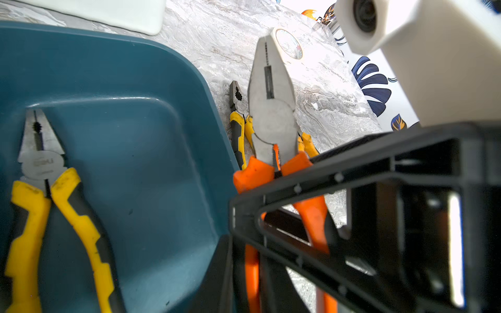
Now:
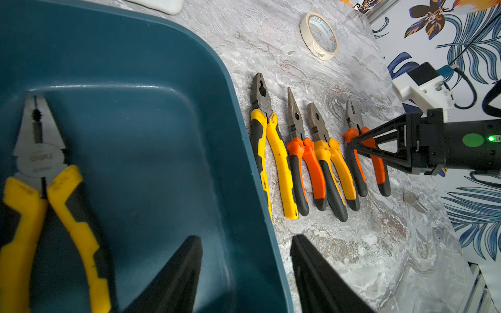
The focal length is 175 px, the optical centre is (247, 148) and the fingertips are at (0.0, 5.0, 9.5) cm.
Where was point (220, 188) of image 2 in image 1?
[207, 183]
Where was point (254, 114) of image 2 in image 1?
[232, 116]
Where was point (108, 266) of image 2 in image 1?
[109, 252]
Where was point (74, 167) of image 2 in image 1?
[73, 169]
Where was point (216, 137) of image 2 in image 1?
[198, 138]
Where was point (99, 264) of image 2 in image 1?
[101, 251]
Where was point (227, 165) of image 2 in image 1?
[210, 159]
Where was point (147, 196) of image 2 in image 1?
[139, 192]
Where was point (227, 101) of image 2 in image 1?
[206, 107]
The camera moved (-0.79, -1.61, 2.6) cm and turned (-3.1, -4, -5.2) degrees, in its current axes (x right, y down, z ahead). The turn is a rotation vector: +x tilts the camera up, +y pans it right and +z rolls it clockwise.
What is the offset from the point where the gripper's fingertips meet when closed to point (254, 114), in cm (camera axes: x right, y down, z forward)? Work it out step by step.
In image 1: (232, 116)
Lens distortion: small
With the camera's turn undone = (232, 116) rotated by (3.1, 4, 5.2) degrees = (248, 106)
Parallax in y = 106 - 114 = -8 px, too small to triangulate
Depth ≈ 21.2 cm
Right of the camera ≈ 0.9 cm
Down from the camera ≈ -3.8 cm
Offset = (right, down, depth) - fingertips = (0.9, -3.8, 21.2) - (0.0, 5.0, 9.5) = (0.9, -8.8, 11.7) cm
Between the fingers? no
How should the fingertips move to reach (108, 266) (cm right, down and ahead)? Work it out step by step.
In image 1: (109, 252)
Lens distortion: small
With the camera's turn undone = (109, 252) rotated by (3.1, 4, 5.2) degrees = (124, 224)
Parallax in y = 224 - 266 = -42 px
Pixels from centre = 224 - 148 = 76 px
Depth = (focal length × move down - pixels from centre × move ahead) / parallax = (175 × (-1.61) - 76 × 2.6) / (-42) = (-281.75 - 197.6) / (-42) = -479.35 / (-42) = 11.4 cm
Right of the camera ≈ -9.1 cm
Down from the camera ≈ 7.3 cm
Offset = (right, down, depth) - fingertips = (-9.1, 7.3, 11.4) - (0.0, 5.0, 9.5) = (-9.1, 2.3, 1.9) cm
Between the fingers? no
